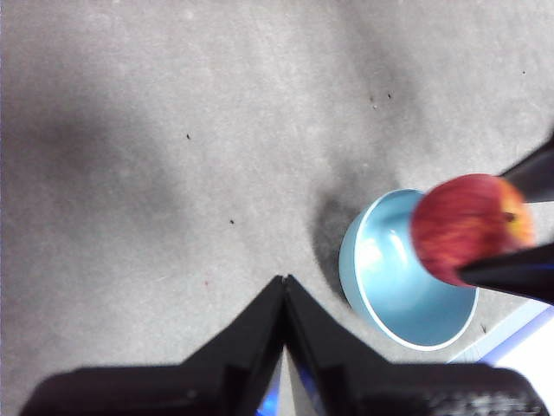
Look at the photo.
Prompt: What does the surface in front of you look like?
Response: A grey, speckled flat surface

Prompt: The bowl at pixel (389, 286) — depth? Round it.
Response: 34 centimeters

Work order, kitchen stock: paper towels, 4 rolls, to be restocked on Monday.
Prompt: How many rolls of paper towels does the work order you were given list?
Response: The work order lists 4 rolls of paper towels.

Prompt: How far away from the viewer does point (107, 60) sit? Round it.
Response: 29 centimeters

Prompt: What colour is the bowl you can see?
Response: The bowl is light blue.

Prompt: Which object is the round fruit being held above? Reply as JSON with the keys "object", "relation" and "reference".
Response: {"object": "round fruit", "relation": "above", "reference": "bowl"}

